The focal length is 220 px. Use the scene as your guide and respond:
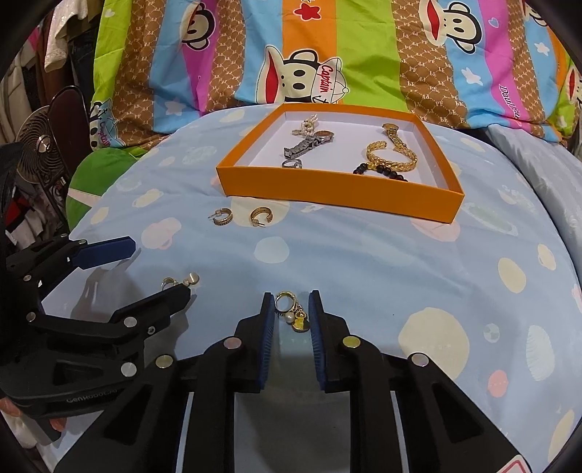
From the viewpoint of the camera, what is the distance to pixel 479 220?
0.16 metres

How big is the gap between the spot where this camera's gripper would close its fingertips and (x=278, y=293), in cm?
1.3

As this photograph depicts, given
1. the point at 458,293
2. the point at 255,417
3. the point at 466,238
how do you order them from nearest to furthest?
the point at 255,417 < the point at 458,293 < the point at 466,238

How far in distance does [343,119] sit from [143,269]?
320 mm

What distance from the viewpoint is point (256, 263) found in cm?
14.9

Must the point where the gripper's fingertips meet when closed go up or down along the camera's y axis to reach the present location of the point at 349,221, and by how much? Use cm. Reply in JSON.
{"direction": "up", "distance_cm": 5.5}

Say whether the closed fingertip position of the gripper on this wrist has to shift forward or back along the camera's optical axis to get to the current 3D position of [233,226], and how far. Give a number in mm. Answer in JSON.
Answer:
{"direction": "forward", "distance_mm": 46}

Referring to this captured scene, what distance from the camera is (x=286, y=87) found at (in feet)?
1.38

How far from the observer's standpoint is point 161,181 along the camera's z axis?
0.24m

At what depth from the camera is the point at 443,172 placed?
17.4cm

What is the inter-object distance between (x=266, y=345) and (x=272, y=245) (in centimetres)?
8.5

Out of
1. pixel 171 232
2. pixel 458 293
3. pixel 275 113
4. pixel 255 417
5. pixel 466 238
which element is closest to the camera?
pixel 255 417

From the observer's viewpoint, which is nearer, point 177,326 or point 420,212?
point 177,326

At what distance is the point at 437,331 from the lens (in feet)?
0.34

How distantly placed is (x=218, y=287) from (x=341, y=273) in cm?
8.0

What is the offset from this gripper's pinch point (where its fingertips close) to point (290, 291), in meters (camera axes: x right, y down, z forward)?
(-0.002, -0.009, 0.004)

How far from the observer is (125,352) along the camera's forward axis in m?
0.07

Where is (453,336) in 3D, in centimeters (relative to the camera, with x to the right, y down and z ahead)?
(9.5, 5.4, 10.0)

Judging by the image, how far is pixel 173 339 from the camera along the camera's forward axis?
4.59 inches

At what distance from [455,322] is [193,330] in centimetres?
16.1

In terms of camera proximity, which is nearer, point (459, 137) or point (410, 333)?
point (410, 333)

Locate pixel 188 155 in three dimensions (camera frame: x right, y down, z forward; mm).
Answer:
(-148, -127, 278)

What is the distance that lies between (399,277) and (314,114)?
28.1 centimetres

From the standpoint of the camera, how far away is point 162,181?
0.793 feet

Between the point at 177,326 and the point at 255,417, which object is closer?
the point at 255,417

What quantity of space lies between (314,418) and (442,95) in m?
0.56

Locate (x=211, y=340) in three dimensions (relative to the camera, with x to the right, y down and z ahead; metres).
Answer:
(-0.047, 0.055, 0.116)
